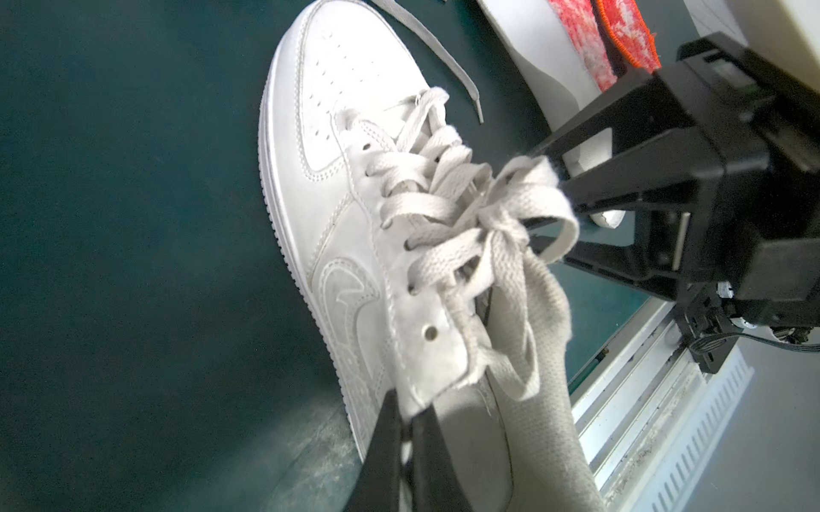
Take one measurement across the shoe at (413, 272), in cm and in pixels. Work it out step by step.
Actual size ≈ 11.6 cm
Edges: (311, 312), (571, 212)
Apparent size = √((571 - 311)² + (312 - 212)²) = 279 px
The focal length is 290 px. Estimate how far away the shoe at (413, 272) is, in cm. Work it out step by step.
Depth = focal length · actual size / apparent size = 290 · 11.6 / 279 = 12.1 cm
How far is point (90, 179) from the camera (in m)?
0.14
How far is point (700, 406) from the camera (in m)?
0.27
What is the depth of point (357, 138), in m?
0.14
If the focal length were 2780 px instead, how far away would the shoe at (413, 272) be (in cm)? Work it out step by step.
Depth = focal length · actual size / apparent size = 2780 · 11.6 / 279 = 115.6 cm
